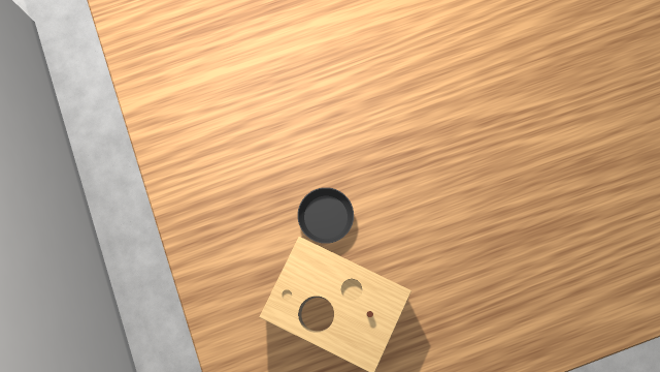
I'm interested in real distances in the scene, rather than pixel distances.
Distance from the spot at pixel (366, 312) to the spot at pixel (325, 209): 14.5 cm
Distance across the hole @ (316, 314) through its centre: 3.9 cm
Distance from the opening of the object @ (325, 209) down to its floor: 1.6 cm
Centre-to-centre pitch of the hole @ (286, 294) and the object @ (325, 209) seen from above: 10.2 cm
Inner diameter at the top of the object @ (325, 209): 6.4 cm
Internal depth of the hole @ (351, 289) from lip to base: 0.9 cm
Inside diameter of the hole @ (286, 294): 1.1 cm
